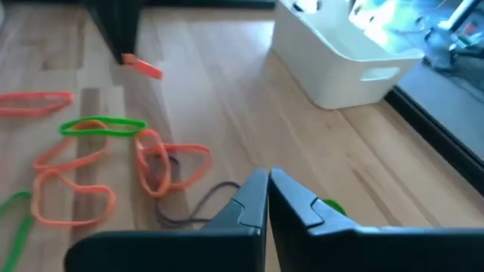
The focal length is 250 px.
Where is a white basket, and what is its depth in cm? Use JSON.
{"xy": [345, 70], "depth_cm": 28.0}
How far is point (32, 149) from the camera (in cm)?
22.0
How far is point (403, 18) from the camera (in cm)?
318.4
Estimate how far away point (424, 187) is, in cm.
27.3
